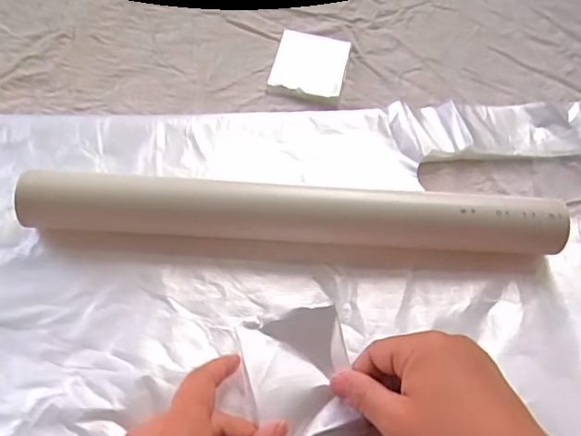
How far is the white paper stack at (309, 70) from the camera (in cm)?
48.2
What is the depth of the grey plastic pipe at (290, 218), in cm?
37.0
